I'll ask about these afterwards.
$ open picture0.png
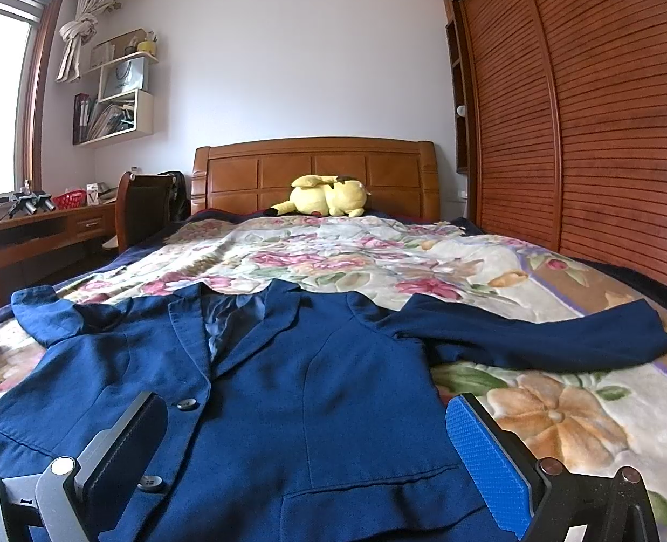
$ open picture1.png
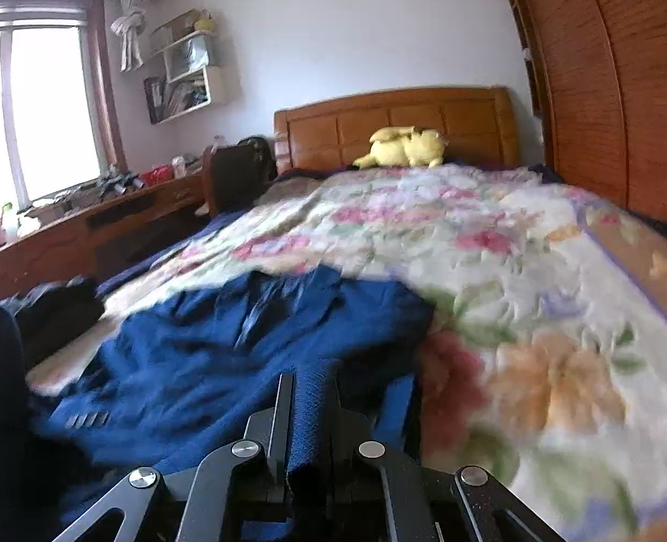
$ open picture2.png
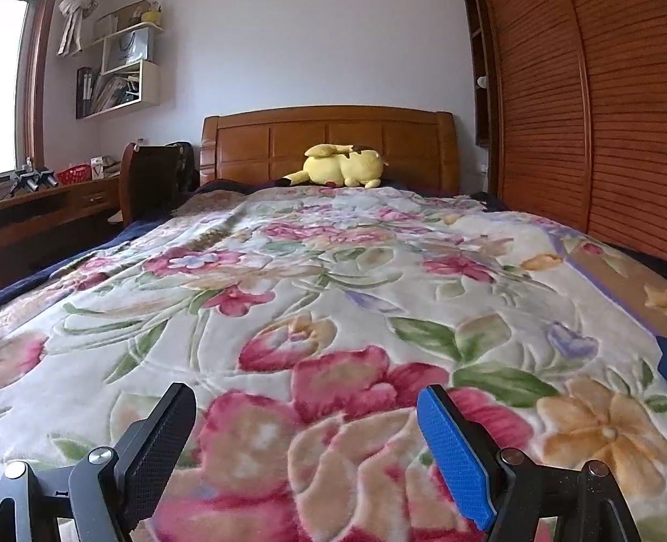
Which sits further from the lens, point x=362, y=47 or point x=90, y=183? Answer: point x=362, y=47
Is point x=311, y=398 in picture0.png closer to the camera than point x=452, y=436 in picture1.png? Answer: no
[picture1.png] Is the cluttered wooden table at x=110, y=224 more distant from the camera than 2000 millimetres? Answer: no
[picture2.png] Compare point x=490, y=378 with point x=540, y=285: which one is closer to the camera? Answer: point x=490, y=378
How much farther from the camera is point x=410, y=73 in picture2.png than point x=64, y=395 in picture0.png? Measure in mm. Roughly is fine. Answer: 1420
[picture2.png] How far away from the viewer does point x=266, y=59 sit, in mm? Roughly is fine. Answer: 1665
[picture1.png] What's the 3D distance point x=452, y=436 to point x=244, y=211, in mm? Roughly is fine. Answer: 1416
